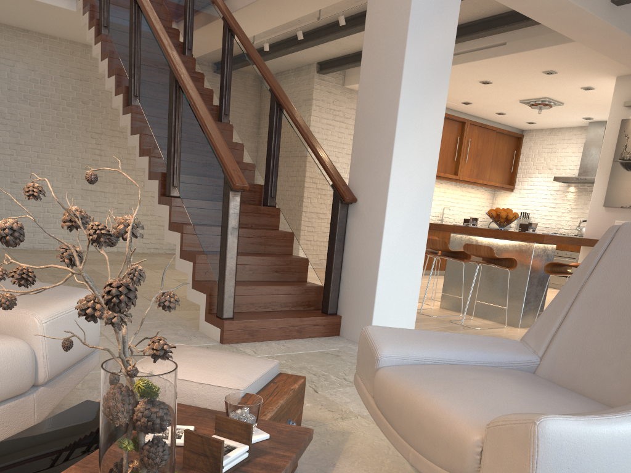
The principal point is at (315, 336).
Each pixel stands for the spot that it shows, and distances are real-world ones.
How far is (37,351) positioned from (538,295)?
4.68m

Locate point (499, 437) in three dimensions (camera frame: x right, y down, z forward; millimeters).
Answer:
(442, 243, 1290)

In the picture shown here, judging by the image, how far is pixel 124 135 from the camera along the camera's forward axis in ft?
26.4

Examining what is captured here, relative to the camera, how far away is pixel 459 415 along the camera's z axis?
1471mm

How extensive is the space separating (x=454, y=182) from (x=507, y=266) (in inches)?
221

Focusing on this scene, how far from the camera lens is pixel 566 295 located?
6.62 feet

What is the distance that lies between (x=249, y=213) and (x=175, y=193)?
0.64m

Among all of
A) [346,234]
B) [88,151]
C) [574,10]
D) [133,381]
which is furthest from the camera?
[88,151]

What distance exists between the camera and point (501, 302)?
5.40 metres

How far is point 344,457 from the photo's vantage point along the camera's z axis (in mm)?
2104

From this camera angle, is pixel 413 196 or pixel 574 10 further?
pixel 574 10

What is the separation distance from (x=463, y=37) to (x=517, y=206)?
209 inches

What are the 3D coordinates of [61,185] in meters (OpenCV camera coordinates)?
(-3.64, -2.18, 7.72)

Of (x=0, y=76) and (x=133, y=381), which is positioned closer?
(x=133, y=381)

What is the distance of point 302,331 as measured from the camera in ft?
13.0

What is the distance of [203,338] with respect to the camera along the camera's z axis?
370 cm

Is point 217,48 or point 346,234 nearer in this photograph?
point 346,234

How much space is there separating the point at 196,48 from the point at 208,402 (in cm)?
542

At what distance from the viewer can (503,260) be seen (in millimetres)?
5145

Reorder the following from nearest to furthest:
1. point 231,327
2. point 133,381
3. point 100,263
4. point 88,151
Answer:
point 133,381, point 231,327, point 100,263, point 88,151

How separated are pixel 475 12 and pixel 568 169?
5134 millimetres

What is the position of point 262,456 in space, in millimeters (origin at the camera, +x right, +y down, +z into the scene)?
(-117, 267, 1195)

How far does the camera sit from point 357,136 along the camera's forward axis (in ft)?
12.7
